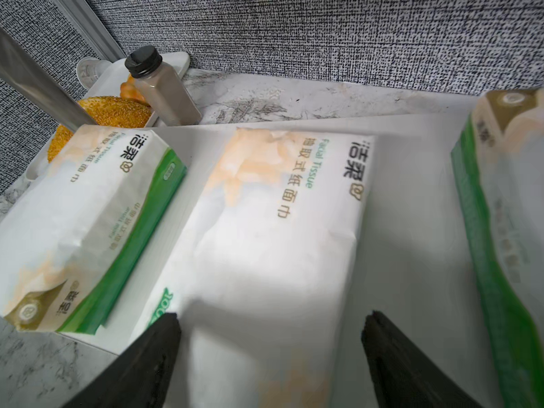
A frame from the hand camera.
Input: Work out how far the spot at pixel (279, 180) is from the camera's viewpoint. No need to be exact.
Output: 12 cm
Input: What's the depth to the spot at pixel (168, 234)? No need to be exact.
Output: 19 cm
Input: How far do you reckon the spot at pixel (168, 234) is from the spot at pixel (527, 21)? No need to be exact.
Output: 38 cm
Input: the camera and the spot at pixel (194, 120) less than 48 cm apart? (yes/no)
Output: yes
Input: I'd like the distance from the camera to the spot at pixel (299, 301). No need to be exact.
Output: 9 cm
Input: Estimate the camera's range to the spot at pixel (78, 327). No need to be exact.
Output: 15 cm
